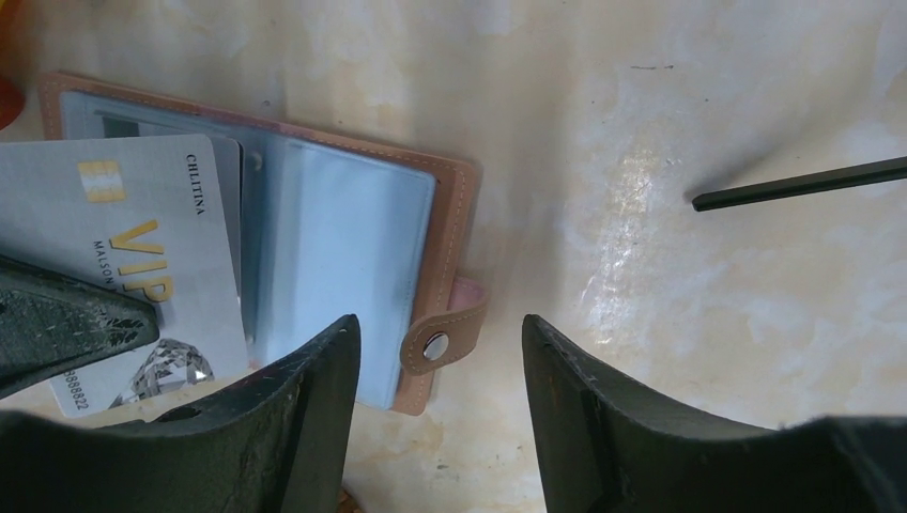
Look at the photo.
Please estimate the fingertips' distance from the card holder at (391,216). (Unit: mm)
approx 39 mm
